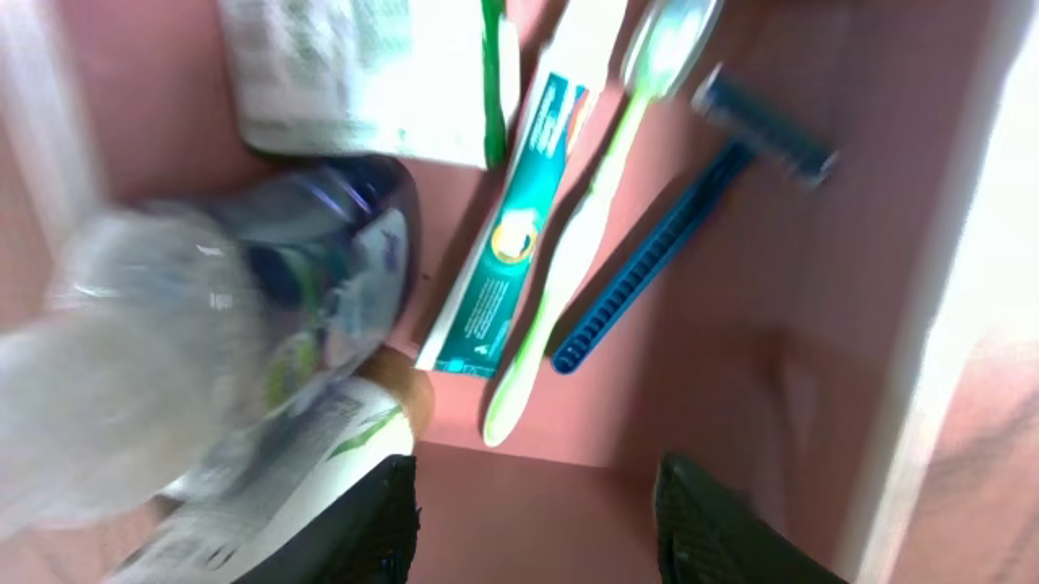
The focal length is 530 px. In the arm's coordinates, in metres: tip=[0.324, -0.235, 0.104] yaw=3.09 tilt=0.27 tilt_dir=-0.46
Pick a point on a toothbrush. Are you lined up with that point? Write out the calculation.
Toothbrush: at (676, 26)
Going straight down, the gripper lands at: (595, 282)
Error right in the picture ≈ 0.021 m
Error up in the picture ≈ 0.085 m
Picture right, in the arm's axes = (cos(yaw), sin(yaw)) = (cos(3.09), sin(3.09)) = (-0.999, 0.052)
Picture up, in the arm's axes = (-sin(yaw), cos(yaw)) = (-0.052, -0.999)
Move = error right · picture right + error up · picture up = 0.021 · (-0.999, 0.052) + 0.085 · (-0.052, -0.999) = (-0.025, -0.084) m
Target = tip + move = (0.324, -0.235) + (-0.025, -0.084) = (0.299, -0.319) m
Length of the move = √((-0.025)² + (-0.084)²) = 0.088 m
Lined up (within 0.02 m)? 0.088 ≥ 0.02, so no
